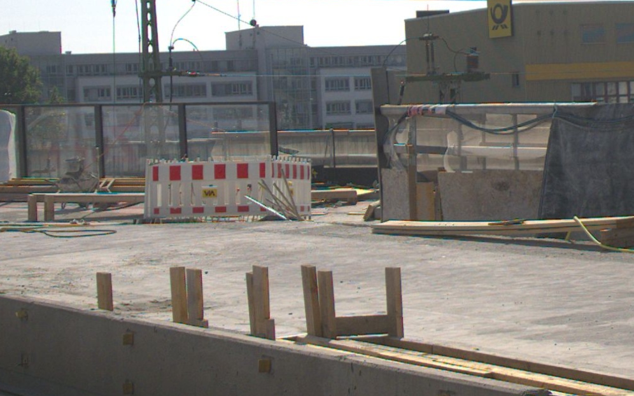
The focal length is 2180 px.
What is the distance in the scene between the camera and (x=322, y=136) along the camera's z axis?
45298 millimetres

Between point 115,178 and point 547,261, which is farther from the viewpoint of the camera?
point 115,178

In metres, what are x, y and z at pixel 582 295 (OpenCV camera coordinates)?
(2.11, 0.77, 17.36)

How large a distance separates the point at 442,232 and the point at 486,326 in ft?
26.0

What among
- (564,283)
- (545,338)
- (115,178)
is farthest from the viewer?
(115,178)

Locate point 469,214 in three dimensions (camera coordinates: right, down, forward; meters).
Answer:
(1.84, 0.20, 26.25)

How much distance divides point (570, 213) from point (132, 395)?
13.8 metres

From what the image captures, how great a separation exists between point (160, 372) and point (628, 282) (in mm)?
8308

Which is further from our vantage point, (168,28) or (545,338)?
(168,28)

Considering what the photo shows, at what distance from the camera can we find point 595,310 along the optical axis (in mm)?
16413

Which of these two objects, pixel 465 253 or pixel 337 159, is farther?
pixel 337 159

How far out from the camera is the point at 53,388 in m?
11.9

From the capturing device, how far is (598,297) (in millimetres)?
17225

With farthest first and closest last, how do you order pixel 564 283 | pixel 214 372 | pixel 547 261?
pixel 547 261, pixel 564 283, pixel 214 372

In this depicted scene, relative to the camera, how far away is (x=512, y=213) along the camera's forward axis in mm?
25398

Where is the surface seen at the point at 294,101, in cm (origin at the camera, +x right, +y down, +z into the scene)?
(-47, -196, 4463)

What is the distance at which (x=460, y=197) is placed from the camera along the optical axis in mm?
26369

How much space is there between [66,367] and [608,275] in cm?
801

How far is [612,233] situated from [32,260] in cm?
645

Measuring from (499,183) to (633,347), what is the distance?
11.3m

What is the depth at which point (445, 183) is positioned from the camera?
89.4ft

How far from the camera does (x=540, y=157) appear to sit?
2485 centimetres

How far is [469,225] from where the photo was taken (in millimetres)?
23595
